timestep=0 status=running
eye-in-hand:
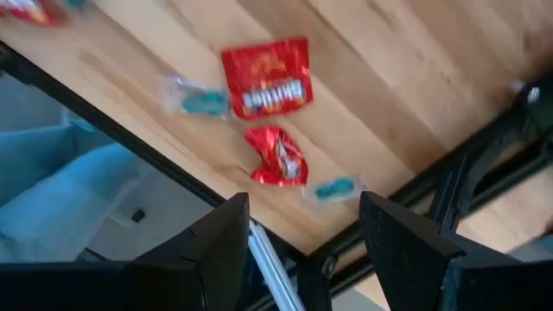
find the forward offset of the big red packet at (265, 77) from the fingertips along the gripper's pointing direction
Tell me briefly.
18 cm along the approach axis.
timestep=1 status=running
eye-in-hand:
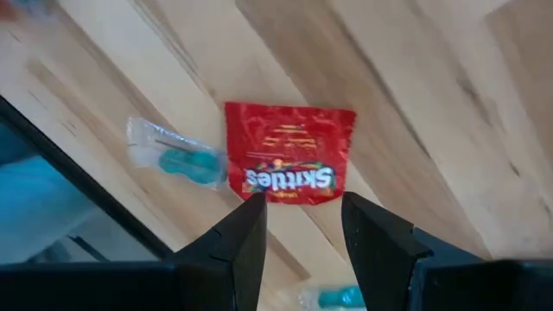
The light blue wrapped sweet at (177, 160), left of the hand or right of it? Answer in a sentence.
It's left for the light blue wrapped sweet at (177, 160).
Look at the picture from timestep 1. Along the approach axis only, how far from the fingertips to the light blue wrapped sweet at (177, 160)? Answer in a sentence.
The light blue wrapped sweet at (177, 160) is 10 cm ahead.
